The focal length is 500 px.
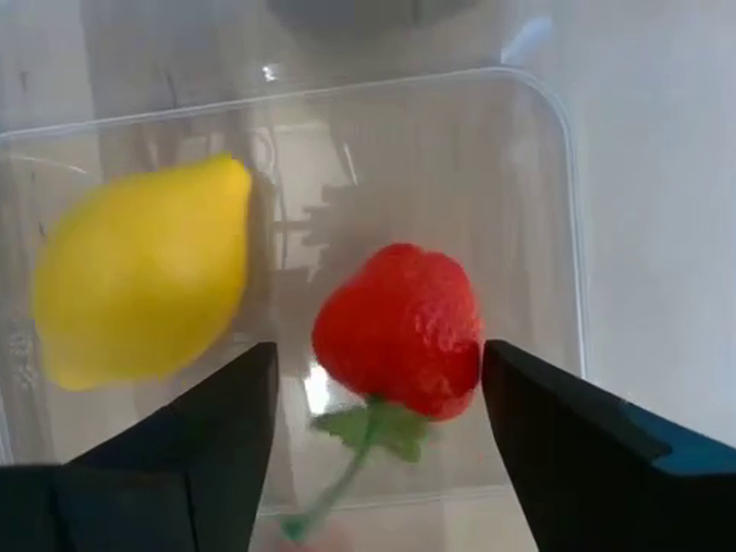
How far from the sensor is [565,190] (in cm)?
14.0

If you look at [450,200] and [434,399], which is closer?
[434,399]

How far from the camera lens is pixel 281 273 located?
0.140 metres

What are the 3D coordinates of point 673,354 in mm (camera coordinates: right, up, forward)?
(86, -22, 146)

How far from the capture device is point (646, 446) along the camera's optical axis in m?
0.063

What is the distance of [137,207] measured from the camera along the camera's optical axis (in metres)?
0.113

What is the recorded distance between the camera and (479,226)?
0.460 ft

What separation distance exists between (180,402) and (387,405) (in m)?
0.050

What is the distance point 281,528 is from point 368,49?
0.140 m

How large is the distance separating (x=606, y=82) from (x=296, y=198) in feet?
0.292

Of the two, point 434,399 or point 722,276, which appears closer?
point 434,399

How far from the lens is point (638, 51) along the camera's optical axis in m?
0.137

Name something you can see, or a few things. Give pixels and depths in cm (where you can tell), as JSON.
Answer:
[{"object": "green stem", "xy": [374, 427]}, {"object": "yellow lemon", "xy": [141, 272], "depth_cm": 11.0}]

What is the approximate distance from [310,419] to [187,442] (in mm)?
85

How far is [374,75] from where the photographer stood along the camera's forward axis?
13.5 cm

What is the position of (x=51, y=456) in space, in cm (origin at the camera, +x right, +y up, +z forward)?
(-9.5, -5.4, 14.3)

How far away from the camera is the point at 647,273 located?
0.143 metres

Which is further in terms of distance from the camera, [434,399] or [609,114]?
[609,114]
